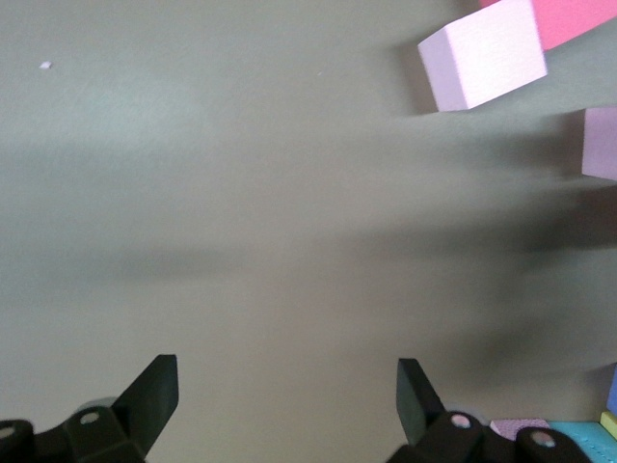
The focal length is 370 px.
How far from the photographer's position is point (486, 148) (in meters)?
0.342

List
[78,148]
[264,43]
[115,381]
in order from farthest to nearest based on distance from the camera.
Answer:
[115,381] > [78,148] > [264,43]

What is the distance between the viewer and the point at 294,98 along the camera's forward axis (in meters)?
0.329

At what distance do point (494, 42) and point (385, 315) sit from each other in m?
0.259

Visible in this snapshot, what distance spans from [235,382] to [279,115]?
28.4 centimetres

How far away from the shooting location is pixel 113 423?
0.344 ft

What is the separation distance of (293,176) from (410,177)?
109 mm

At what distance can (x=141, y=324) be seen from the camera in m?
0.388

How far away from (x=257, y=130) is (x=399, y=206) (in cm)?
15.0

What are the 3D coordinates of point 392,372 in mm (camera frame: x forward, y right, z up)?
(408, 89, -150)

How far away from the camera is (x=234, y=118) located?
1.092 ft

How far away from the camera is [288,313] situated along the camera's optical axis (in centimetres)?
38.7

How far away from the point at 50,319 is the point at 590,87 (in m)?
0.567

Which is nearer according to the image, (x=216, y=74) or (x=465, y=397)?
(x=216, y=74)

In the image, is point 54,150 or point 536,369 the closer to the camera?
point 54,150

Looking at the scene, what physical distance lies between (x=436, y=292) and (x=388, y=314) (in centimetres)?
5.4

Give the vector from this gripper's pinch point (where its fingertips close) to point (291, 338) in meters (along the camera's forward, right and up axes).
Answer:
(0.230, -0.011, -0.046)

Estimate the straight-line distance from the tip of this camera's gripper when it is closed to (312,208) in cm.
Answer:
21.1

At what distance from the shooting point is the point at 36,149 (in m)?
0.338

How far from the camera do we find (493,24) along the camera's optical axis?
0.859ft

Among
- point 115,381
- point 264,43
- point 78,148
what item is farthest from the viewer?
point 115,381

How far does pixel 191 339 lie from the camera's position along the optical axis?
39.4 cm

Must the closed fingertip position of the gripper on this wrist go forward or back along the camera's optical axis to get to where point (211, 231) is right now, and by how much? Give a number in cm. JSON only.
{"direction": "forward", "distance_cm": 19.7}

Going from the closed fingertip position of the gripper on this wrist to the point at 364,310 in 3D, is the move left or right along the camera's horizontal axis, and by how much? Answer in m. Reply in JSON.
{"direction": "right", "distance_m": 0.066}

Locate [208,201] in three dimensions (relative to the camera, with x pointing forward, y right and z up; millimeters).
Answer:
(353, -97, 33)

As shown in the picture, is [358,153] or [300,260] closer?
[358,153]

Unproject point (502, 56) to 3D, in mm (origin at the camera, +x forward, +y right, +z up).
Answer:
(267, 138, 130)
